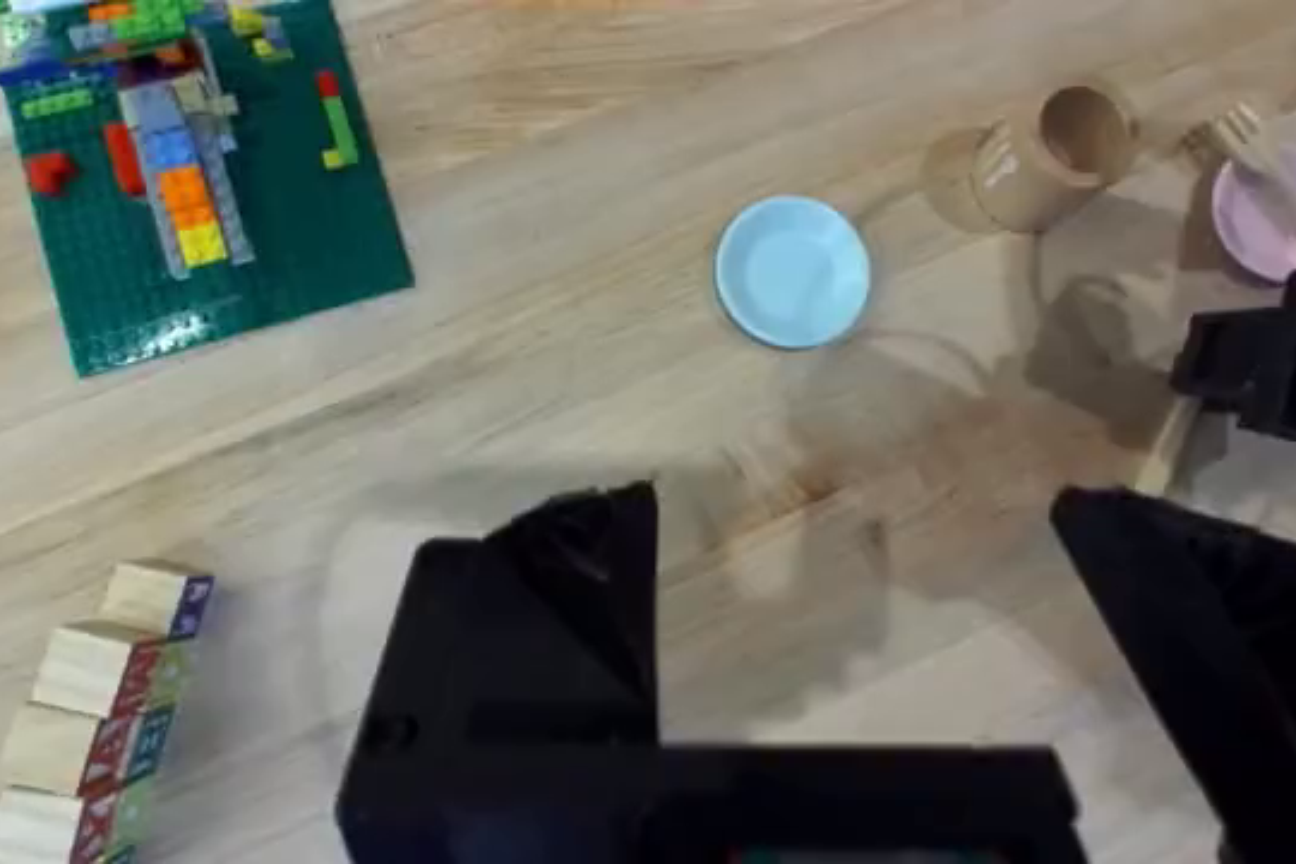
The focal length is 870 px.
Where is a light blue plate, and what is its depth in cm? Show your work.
Pixel: (795, 272)
Edge pixels: (716, 272), (870, 272)
Size in the image = 870 − 716 = 154 px
Real size ≈ 7.9 cm
Distance = focal length × real size / size in the image = 870 × 7.9 / 154 = 44.6 cm
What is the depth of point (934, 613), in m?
0.438
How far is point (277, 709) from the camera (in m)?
0.404
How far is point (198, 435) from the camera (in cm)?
41.6
